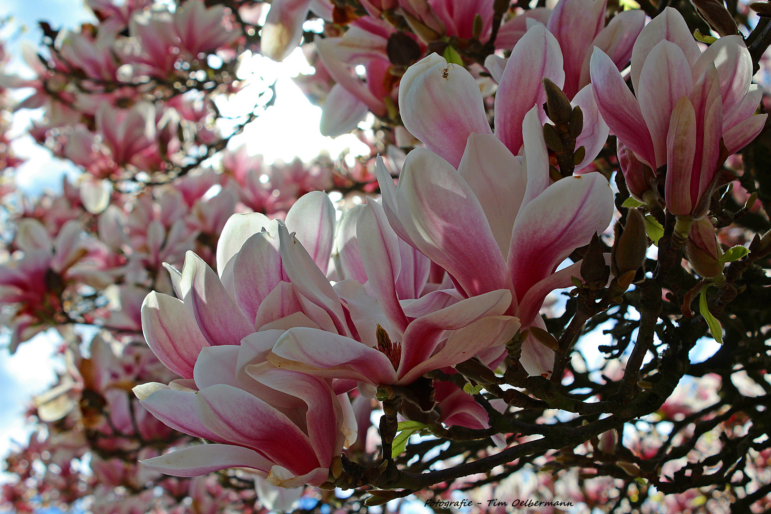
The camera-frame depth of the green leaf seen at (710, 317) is thirty-eight centimetres.
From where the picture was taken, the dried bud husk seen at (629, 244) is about thirty-three centimetres away.
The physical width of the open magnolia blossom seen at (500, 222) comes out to ten centimetres.
